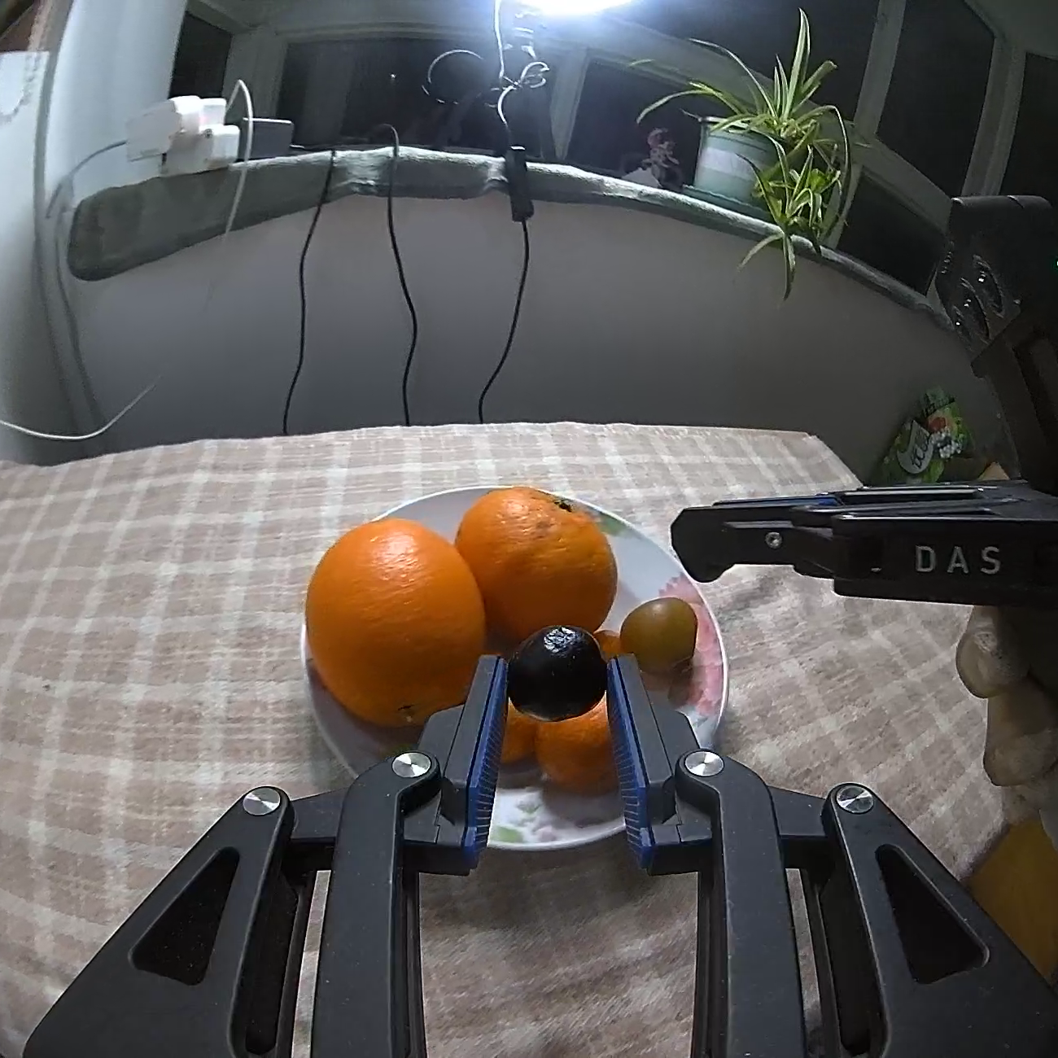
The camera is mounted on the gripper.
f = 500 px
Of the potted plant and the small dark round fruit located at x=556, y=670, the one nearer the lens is the small dark round fruit.
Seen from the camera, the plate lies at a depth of 14.7 centimeters.
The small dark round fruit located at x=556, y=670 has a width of 2.3 centimeters.
